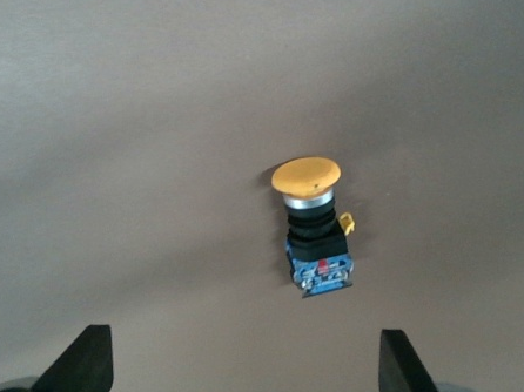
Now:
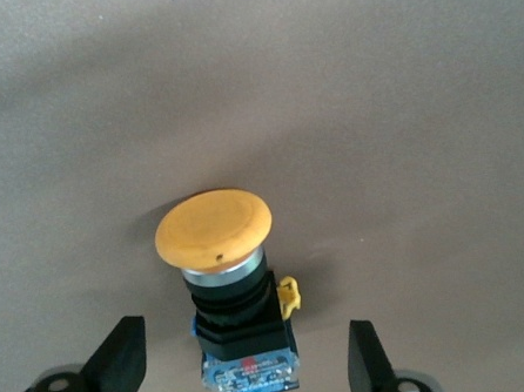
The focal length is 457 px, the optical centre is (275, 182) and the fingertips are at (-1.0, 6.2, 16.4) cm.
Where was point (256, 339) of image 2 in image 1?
[328, 246]
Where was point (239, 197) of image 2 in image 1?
[319, 160]
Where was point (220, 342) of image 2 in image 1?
[306, 248]
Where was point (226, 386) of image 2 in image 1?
[307, 282]
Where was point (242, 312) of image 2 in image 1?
[320, 228]
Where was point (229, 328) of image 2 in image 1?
[312, 238]
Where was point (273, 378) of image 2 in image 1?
[336, 277]
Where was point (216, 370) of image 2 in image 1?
[303, 268]
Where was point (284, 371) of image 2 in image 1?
[343, 272]
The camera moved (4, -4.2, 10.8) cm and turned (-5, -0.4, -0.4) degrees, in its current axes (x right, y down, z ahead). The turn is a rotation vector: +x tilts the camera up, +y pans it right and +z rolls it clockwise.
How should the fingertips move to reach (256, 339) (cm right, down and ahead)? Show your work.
Same point in image 1: (328, 246)
Lens distortion: small
Corrected for the turn = (328, 246) rotated by (5, 0.4, 0.4) degrees = (330, 206)
Parallax in y = 206 − 339 = -133 px
Pixels from centre = 206 − 182 = 24 px
Depth = (focal length × move down − pixels from centre × move ahead) ÷ parallax = (457 × (-4.2) − 24 × 10.8) ÷ (-133) = (-1919.4 − 259.2) ÷ (-133) = -2178.6 ÷ (-133) = 16.4 cm
Right of the camera = (x − centre x) × depth ÷ focal length = (256 − 275) × 16.4 ÷ 457 = -0.7 cm
Down from the camera = (y − centre y) × depth ÷ focal length = (339 − 182) × 16.4 ÷ 457 = 5.6 cm
From the fingertips = (right, down, depth) − fingertips = (-0.7, 5.6, 16.4) − (-1.0, 6.2, 16.4) = (0.3, -0.6, 0.0) cm
Between the fingers? yes
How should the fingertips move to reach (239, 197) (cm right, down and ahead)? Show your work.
Same point in image 1: (319, 160)
Lens distortion: small
Corrected for the turn = (319, 160) rotated by (5, 0.4, 0.4) degrees = (323, 120)
Parallax in x = 323 − 239 = 84 px
Pixels from centre = 323 − 275 = 48 px
Depth = (focal length × move right − pixels from centre × move ahead) ÷ parallax = (457 × 4 − 48 × 10.8) ÷ 84 = (1828 − 518.4) ÷ 84 = 1309.6 ÷ 84 = 15.6 cm
Right of the camera = (x − centre x) × depth ÷ focal length = (239 − 275) × 15.6 ÷ 457 = -1.2 cm
Down from the camera = (y − centre y) × depth ÷ focal length = (197 − 182) × 15.6 ÷ 457 = 0.5 cm
From the fingertips = (right, down, depth) − fingertips = (-1.2, 0.5, 15.6) − (-1.0, 6.2, 16.4) = (-0.2, -5.7, -0.8) cm
Between the fingers? no
